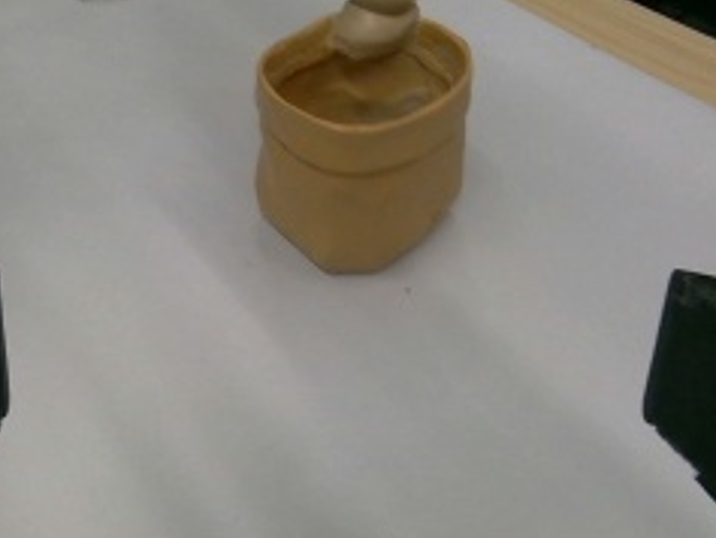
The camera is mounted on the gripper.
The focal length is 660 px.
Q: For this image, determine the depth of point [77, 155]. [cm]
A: 29.6 centimeters.
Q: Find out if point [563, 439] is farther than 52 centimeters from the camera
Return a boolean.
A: False
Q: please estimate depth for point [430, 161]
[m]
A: 0.235 meters.
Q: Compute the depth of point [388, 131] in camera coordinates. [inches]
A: 8.3 inches.
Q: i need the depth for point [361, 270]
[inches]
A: 10.4 inches.
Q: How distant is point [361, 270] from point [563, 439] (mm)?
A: 92 millimeters.
